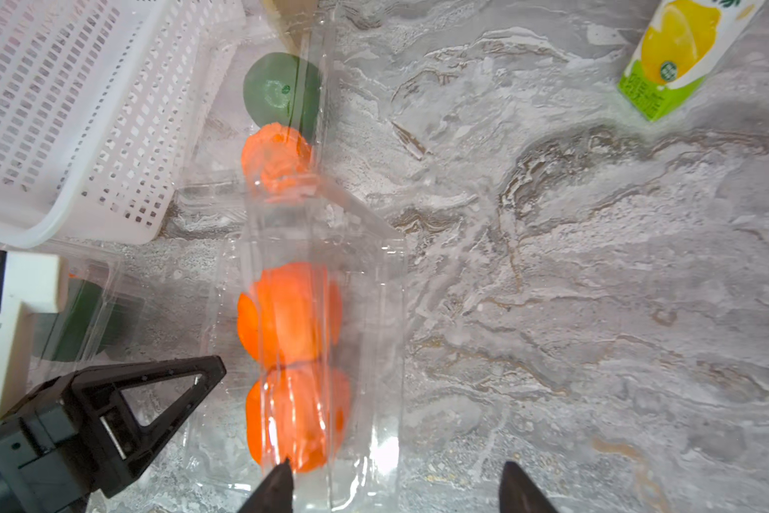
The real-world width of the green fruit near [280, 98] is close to 7.2 centimeters.
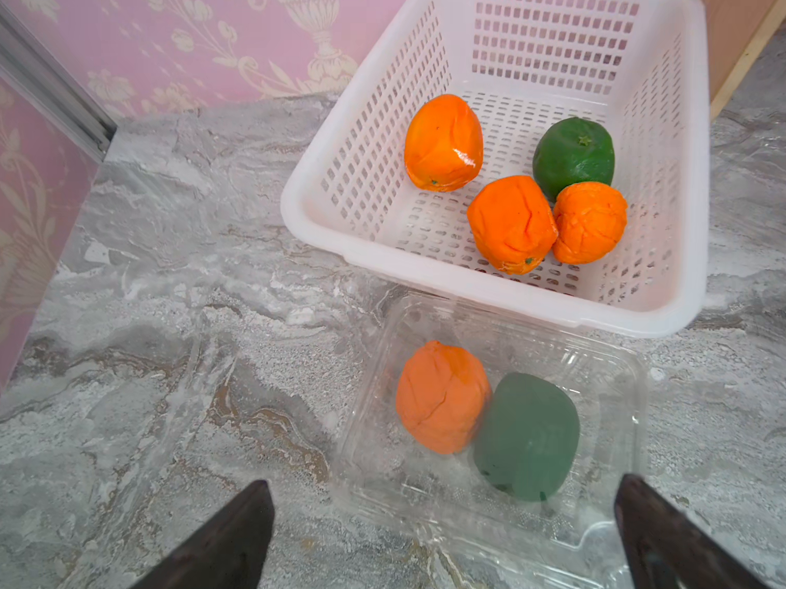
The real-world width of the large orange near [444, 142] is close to 7.0 centimeters.
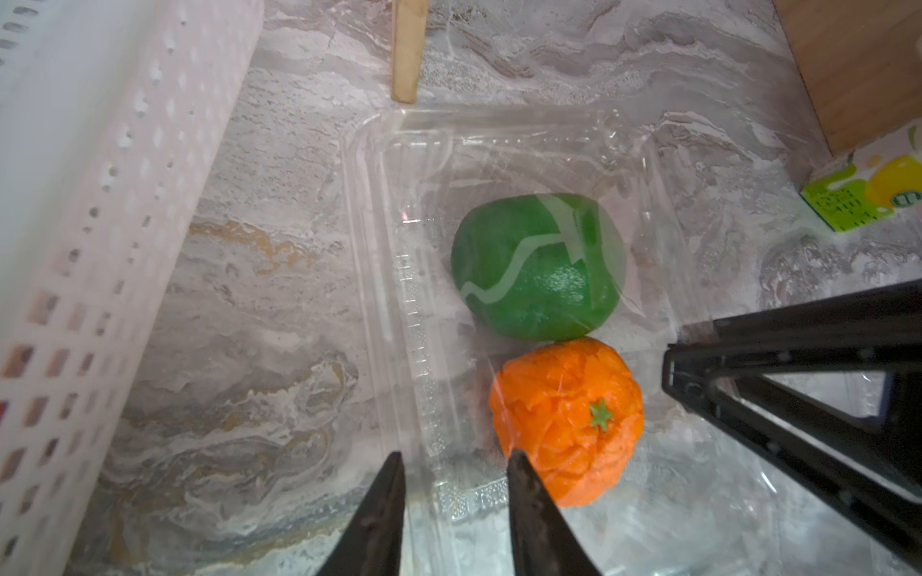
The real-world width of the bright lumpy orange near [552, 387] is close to 5.8 centimeters.
